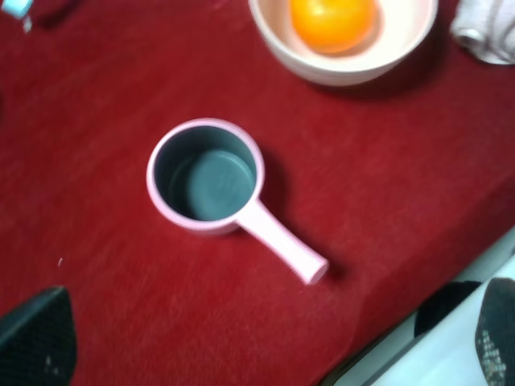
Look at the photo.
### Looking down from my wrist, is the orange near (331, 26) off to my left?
No.

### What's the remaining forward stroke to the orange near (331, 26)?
About 33.1 cm.

